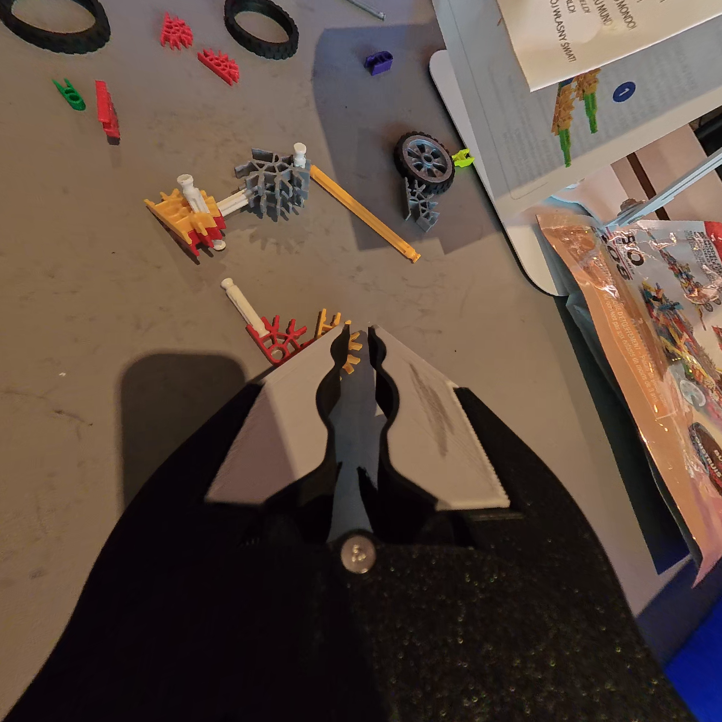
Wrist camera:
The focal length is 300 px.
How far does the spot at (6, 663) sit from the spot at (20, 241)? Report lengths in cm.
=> Roughly 15.1 cm in a straight line.
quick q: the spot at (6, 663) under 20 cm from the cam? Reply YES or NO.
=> YES
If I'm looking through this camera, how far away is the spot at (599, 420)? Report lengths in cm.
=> It's 20.3 cm away.
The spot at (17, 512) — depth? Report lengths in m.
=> Maybe 0.105 m.
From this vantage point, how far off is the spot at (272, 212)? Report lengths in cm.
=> Looks like 16.7 cm.
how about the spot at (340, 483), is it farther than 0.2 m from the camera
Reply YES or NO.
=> NO
